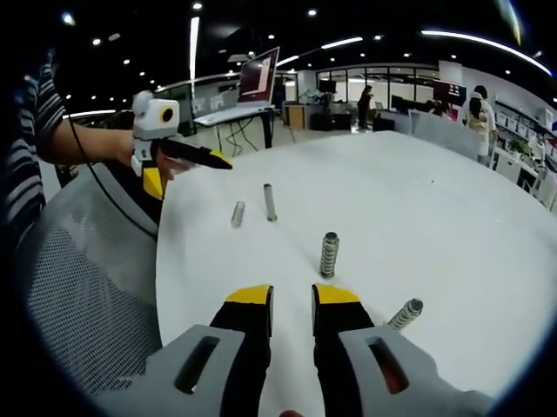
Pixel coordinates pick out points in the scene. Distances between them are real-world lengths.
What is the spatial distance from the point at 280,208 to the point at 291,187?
0.271 ft

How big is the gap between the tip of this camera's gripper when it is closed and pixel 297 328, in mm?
51

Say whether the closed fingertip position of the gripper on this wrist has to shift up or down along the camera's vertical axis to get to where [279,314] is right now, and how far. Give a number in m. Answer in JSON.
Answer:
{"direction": "down", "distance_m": 0.041}

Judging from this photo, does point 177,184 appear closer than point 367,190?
No

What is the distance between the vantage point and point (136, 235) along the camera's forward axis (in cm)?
22.9

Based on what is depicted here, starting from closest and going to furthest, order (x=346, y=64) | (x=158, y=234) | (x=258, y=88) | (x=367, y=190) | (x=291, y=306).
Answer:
(x=291, y=306) → (x=158, y=234) → (x=367, y=190) → (x=258, y=88) → (x=346, y=64)

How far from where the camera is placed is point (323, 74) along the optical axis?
4.817 m

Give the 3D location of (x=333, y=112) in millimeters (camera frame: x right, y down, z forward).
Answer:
(1265, -2484, 4278)

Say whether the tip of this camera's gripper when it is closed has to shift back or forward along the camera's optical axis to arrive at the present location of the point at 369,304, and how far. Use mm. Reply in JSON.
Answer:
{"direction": "forward", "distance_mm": 26}

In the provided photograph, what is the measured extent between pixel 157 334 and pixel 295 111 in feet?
16.085

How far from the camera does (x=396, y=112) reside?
10.733 feet

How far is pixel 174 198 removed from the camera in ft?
1.276

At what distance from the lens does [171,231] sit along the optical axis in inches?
10.99

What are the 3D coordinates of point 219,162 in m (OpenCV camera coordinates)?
(-0.112, -0.076, 0.295)

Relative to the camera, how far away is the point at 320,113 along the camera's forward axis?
4229 millimetres

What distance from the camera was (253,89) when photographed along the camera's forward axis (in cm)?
66.6

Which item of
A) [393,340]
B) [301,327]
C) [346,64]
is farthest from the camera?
[346,64]

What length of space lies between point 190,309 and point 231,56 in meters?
5.703

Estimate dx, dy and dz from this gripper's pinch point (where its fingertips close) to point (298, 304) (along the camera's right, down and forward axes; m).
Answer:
(0.008, 0.034, 0.038)

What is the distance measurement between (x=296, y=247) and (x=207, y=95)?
18.759ft

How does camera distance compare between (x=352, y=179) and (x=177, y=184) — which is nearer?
(x=352, y=179)

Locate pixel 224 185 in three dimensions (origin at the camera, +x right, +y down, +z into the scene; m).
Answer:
(-0.143, -0.051, 0.418)

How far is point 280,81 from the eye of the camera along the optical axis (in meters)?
4.741

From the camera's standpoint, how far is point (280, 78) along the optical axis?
185.94 inches

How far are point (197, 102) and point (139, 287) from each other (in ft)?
18.606

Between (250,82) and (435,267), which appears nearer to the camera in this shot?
(435,267)

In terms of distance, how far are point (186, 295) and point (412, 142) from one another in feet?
3.379
